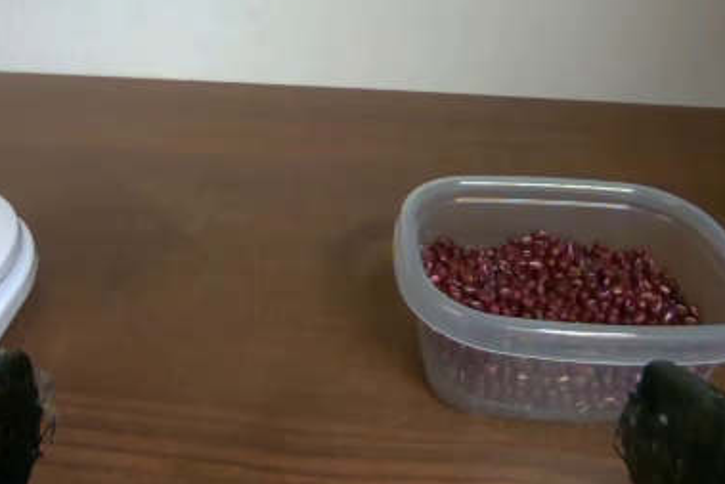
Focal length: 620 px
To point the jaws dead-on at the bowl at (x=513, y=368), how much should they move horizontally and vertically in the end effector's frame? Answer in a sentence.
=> It's 7.2 cm to the right and 11.7 cm down in the gripper's frame.
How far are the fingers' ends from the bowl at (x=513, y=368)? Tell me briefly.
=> About 18.9 cm from the bowl at (x=513, y=368).
